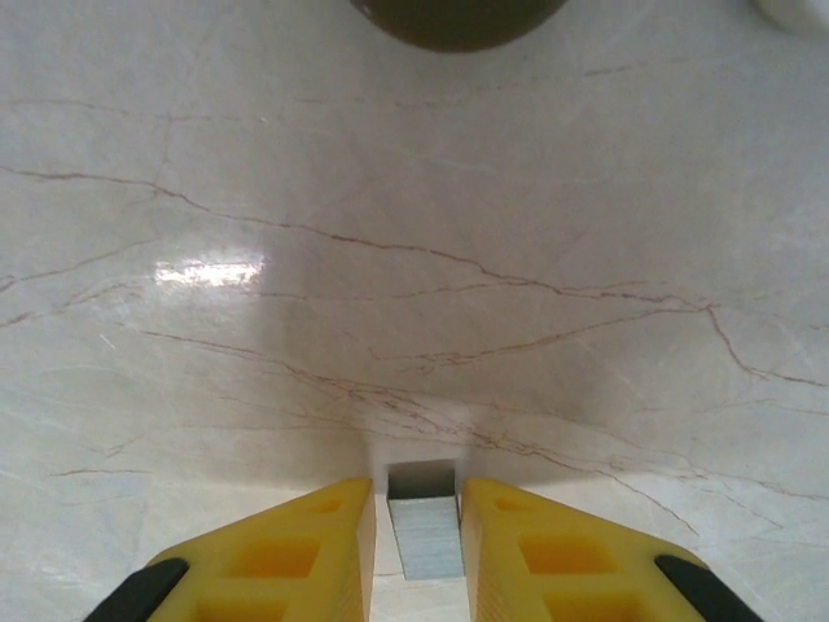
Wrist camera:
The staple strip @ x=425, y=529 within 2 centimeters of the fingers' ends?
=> Yes
